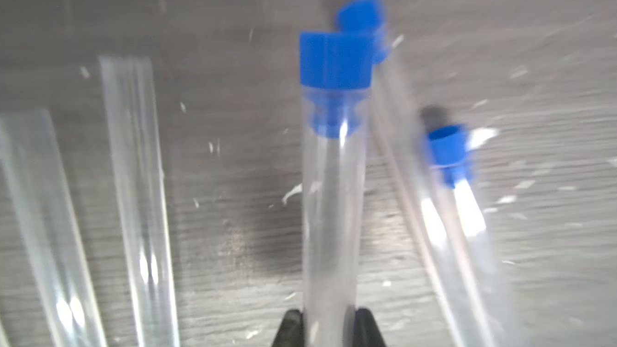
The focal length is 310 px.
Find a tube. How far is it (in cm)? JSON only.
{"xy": [27, 149], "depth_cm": 11.6}
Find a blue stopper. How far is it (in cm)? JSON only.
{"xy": [365, 17], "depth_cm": 10.9}
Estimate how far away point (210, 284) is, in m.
0.13
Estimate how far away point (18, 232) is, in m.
0.12
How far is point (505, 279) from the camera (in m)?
0.14
